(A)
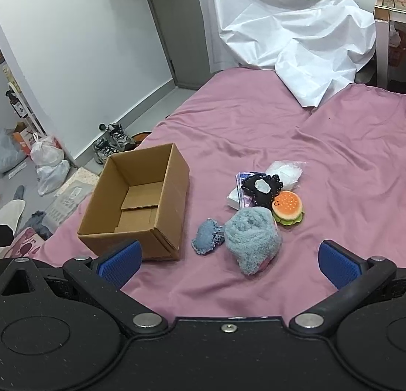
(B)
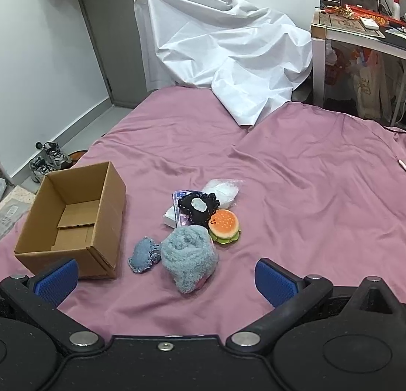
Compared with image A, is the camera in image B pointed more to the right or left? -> Right.
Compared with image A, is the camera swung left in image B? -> No.
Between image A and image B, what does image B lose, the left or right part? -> Left.
